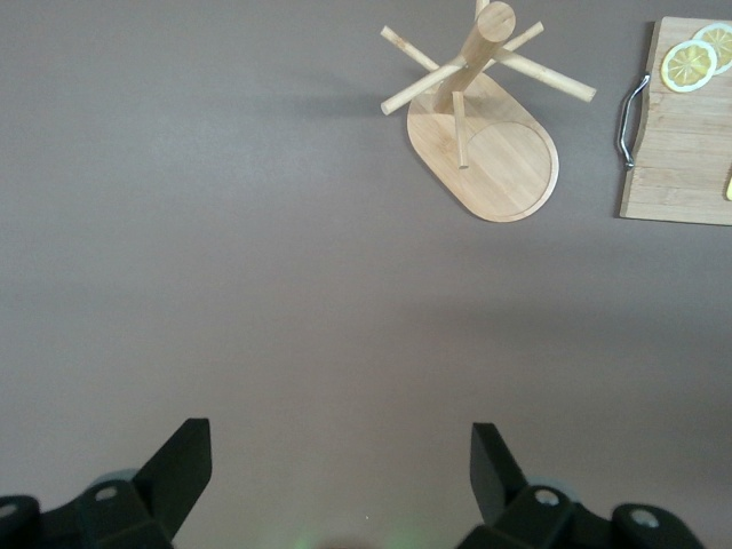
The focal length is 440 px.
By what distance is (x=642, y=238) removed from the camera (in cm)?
59.2

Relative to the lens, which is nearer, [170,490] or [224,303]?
[170,490]

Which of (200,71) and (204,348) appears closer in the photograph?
(200,71)

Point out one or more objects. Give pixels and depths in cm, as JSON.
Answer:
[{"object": "post", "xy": [480, 47], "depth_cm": 30.4}]

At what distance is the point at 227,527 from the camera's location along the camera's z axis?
706 millimetres

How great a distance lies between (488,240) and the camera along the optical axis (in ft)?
1.967

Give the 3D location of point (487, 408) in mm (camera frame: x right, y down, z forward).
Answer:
(173, 190, 648)

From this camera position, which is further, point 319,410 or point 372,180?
point 319,410

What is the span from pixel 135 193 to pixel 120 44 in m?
0.189

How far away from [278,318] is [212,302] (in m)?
0.097

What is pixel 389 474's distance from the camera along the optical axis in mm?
676

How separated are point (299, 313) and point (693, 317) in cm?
55.1

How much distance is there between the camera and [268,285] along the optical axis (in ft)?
2.041

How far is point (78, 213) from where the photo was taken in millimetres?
610

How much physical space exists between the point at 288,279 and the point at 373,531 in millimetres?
423

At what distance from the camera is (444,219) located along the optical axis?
59.6 cm

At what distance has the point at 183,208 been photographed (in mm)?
604

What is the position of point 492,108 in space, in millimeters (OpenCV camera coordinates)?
(154, -216, 555)
